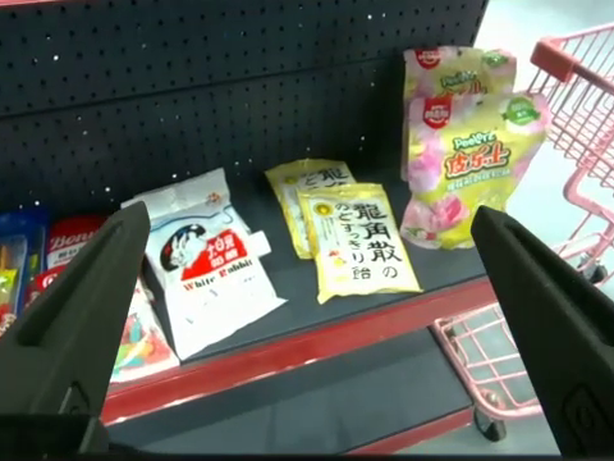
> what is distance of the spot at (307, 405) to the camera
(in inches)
32.1 in.
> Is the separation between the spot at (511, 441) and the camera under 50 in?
Yes.
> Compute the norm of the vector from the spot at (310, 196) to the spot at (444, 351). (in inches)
20.0 in.
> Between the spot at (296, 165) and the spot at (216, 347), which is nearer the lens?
The spot at (216, 347).
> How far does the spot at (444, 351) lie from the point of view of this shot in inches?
35.3 in.
